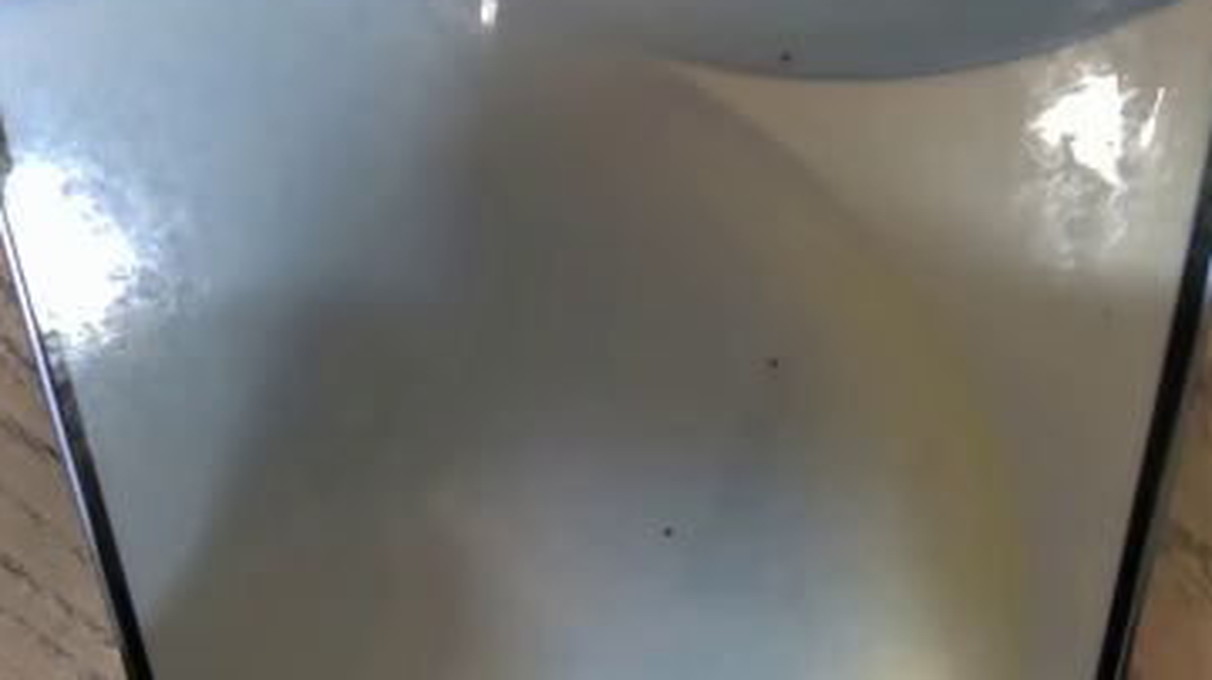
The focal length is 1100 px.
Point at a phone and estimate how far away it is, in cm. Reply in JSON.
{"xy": [611, 129], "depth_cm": 6.3}
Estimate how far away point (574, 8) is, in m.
0.061
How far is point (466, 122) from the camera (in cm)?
6.4
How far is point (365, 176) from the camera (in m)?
0.065
